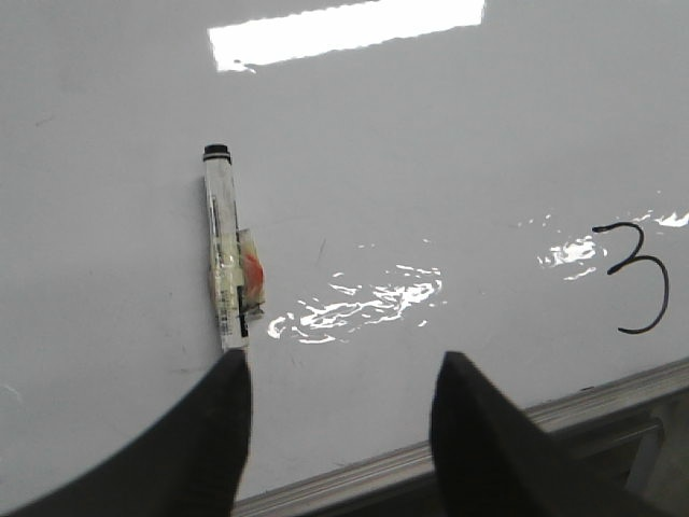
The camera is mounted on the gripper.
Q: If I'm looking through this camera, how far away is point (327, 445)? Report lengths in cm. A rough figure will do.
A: 31
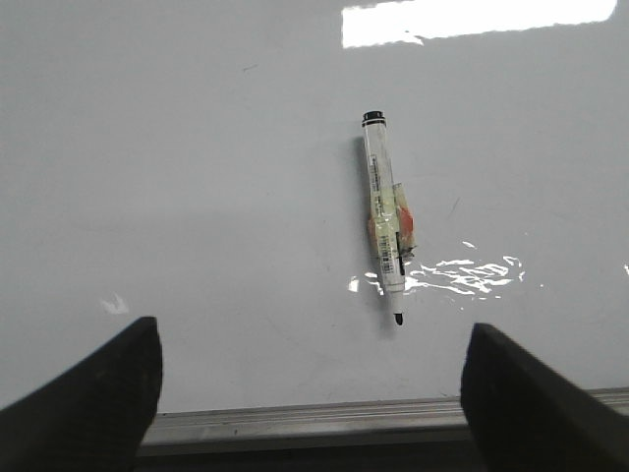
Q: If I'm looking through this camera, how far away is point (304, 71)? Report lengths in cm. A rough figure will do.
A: 34
